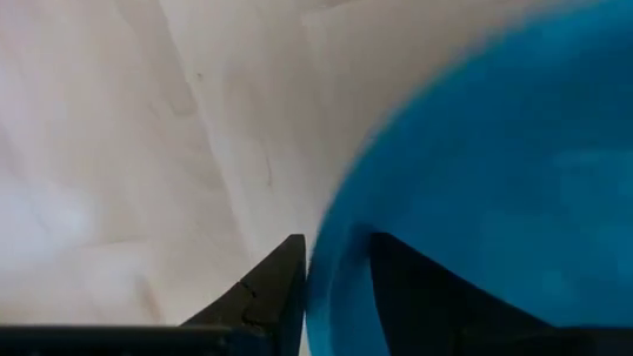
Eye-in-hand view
I want to know how far the surface at (617, 126) is from the surface at (320, 156). Round it. Don't use digits.
four inches
Which is nearer in depth, the surface at (435, 53) or the surface at (320, 156)?
the surface at (435, 53)
Estimate how far from the lens the teal-blue bowl at (510, 181) is. Round it. Don't use digits.
five inches
